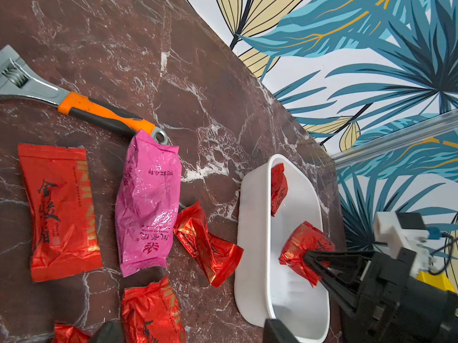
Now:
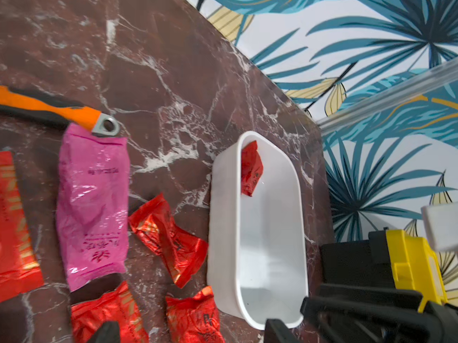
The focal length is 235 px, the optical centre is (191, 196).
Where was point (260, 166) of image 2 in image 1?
[285, 187]
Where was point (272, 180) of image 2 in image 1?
[294, 203]
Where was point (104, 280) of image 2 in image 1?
[148, 273]
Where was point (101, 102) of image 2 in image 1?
[154, 117]
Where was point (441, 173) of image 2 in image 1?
[455, 212]
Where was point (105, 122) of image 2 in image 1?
[157, 134]
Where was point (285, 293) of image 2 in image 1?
[306, 313]
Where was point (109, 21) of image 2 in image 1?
[163, 53]
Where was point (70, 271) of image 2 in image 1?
[125, 258]
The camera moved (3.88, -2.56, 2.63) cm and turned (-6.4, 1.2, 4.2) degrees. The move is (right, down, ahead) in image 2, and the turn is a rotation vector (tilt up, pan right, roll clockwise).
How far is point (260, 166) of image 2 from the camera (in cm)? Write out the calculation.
Match in image 1: (285, 187)
Lens distortion: small
With the camera's turn undone = (285, 187) rotated by (6.4, -1.2, -4.2) degrees = (279, 154)
Shift in x = 279 - 260 = 19 px
Pixels from centre = 279 - 191 = 88 px
Depth = (focal length * move right - pixels from centre * move ahead) / shift = (235 * 3.88 - 88 * 2.63) / 19 = (911.8 - 231.44) / 19 = 680.36 / 19 = 35.8 cm
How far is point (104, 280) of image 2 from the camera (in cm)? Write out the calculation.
Match in image 1: (148, 273)
Lens distortion: small, but non-square pixels can throw off triangulation
Estimated depth ≈ 23.2 cm
